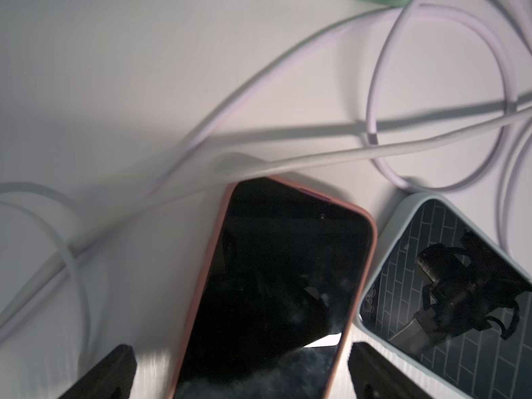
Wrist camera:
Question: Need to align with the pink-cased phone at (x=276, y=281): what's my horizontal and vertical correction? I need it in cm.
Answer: 1.4 cm to the right / 1.8 cm up

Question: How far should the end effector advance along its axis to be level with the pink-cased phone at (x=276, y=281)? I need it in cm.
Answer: 1.3 cm

